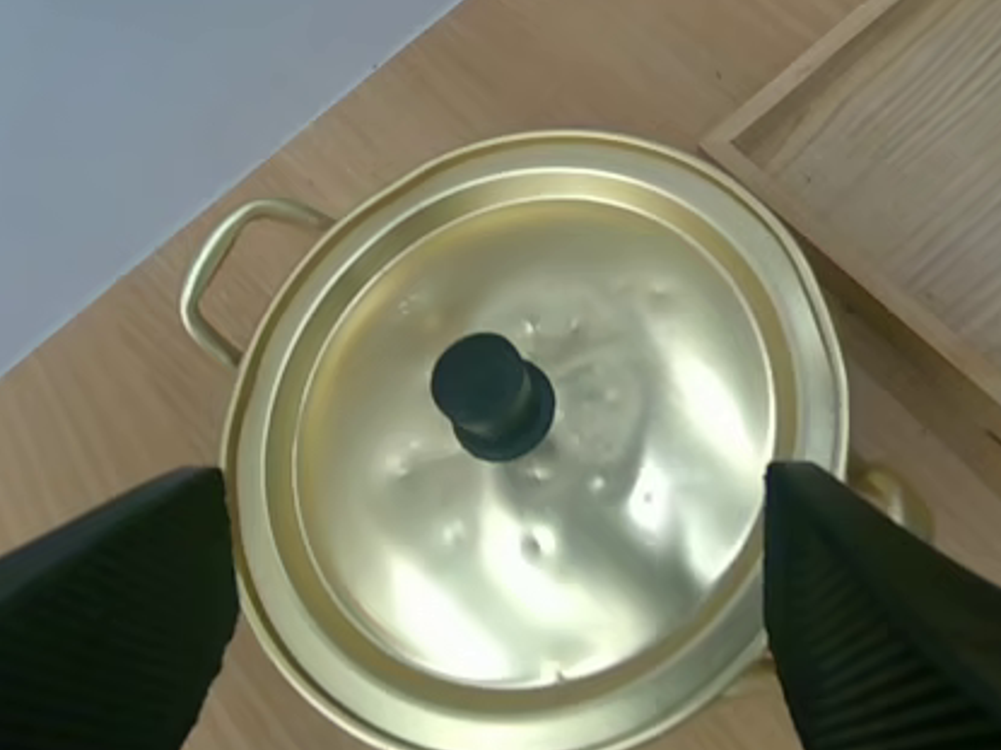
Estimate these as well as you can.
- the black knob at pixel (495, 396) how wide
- 2.3 centimetres
